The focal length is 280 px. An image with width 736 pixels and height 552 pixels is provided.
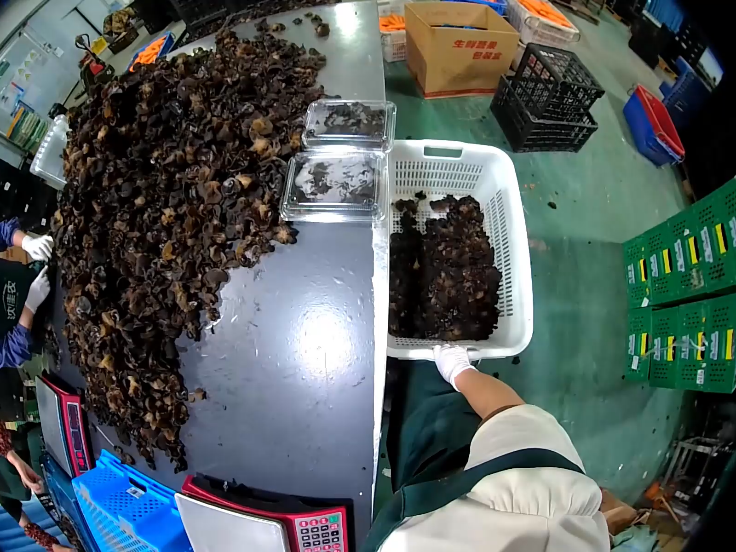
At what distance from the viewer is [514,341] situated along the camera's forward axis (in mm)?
675

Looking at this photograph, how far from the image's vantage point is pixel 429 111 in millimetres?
1355

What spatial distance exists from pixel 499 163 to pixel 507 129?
2.702ft

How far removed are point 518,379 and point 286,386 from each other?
1.081 metres

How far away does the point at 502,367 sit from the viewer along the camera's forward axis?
1.101m

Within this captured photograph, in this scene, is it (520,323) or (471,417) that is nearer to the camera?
(471,417)

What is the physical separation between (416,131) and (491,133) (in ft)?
1.389

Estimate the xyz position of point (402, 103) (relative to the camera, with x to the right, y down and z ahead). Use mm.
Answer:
(219, -985, 1397)

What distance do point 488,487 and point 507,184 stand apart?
2.491 feet

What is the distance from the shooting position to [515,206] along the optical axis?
691mm

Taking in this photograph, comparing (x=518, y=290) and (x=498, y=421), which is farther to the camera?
(x=518, y=290)

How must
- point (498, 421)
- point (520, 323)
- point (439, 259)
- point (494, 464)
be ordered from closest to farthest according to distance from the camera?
point (494, 464)
point (498, 421)
point (520, 323)
point (439, 259)

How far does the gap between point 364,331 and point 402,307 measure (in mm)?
463

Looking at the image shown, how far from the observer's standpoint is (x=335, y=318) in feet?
1.446

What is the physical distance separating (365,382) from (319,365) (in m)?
0.079

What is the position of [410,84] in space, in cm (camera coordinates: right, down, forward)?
(27.8, -112.5, 137.8)

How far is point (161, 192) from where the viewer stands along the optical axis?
434mm

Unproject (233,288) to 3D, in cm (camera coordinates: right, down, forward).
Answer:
(-23.8, 2.2, 46.4)

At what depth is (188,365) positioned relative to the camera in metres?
0.442

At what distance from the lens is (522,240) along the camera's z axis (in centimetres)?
67.9

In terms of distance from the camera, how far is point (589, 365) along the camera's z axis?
1.032 meters

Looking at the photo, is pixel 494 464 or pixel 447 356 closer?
pixel 494 464

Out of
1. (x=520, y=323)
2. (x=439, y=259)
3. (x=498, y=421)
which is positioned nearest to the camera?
(x=498, y=421)
